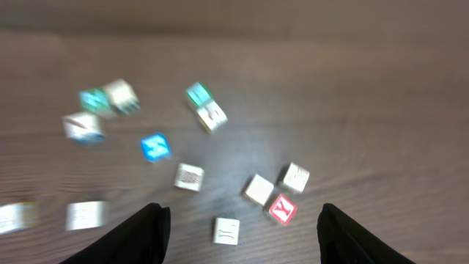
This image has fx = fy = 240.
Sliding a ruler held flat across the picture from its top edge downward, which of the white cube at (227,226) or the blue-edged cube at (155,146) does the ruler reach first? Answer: The blue-edged cube
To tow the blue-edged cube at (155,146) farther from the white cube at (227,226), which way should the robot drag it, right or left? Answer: Left
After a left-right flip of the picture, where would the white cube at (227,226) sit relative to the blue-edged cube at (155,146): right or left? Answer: Left
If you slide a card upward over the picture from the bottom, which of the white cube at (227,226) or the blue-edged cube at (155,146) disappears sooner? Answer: The white cube
